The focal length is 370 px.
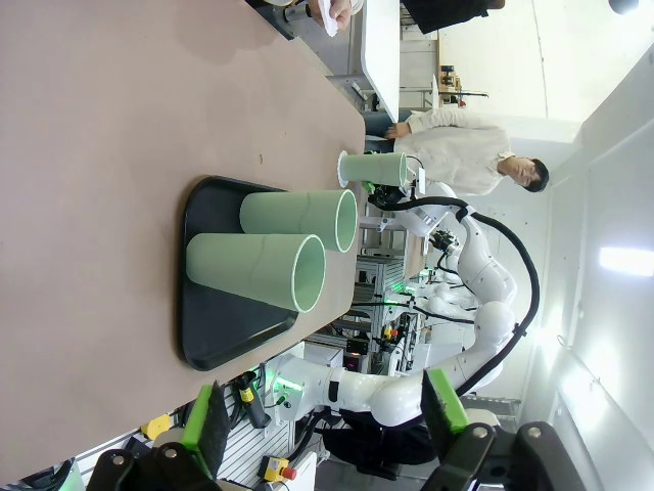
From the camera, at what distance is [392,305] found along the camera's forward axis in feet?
7.62

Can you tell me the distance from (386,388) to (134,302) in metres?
0.69

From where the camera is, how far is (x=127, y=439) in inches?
20.09

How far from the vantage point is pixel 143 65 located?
1.096 feet

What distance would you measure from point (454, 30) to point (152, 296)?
4797mm

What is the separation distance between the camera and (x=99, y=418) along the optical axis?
317 mm

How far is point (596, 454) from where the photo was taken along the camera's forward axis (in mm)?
2072

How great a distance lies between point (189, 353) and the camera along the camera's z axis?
0.46 m

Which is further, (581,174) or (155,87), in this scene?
(581,174)

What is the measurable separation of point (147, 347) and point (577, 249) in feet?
13.64

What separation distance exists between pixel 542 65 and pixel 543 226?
2114 mm

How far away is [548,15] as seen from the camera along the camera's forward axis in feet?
10.93

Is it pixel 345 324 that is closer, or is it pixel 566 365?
pixel 345 324

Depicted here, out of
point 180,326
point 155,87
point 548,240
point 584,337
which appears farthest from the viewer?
point 548,240

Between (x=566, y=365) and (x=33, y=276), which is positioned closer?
(x=33, y=276)

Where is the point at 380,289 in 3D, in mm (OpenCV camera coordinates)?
(366, 271, 2444)

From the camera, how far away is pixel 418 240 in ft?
8.31

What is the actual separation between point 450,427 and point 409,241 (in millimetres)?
2256

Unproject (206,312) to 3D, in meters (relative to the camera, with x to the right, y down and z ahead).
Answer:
(-0.163, 0.087, 0.488)

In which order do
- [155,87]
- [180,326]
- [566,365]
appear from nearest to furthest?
[155,87] → [180,326] → [566,365]

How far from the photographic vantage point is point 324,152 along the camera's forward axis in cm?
82.3

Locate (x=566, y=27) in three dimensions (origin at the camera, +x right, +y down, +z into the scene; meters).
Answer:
(2.935, -2.703, 3.231)

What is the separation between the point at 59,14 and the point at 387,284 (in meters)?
2.44
